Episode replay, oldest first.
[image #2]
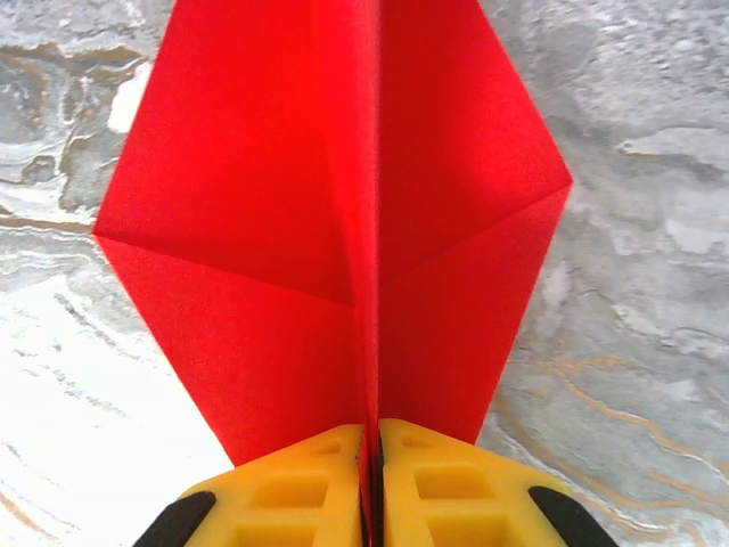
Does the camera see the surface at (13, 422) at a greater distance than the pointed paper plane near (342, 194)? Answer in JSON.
{"result": true}
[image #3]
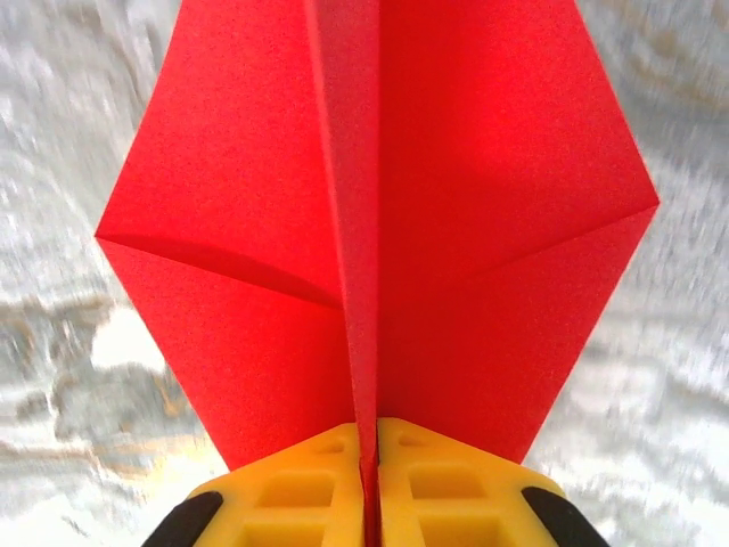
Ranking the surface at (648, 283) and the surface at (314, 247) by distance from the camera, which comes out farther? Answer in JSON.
{"result": "surface at (648, 283)"}
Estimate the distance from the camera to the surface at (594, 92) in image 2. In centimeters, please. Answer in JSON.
{"result_cm": 9.6}
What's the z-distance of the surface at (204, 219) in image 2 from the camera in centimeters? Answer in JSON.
{"result_cm": 9.4}
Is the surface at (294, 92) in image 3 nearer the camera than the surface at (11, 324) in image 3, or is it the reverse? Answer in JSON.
{"result": "surface at (294, 92) in image 3"}
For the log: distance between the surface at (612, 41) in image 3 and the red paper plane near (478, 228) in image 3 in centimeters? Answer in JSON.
{"result_cm": 7.3}
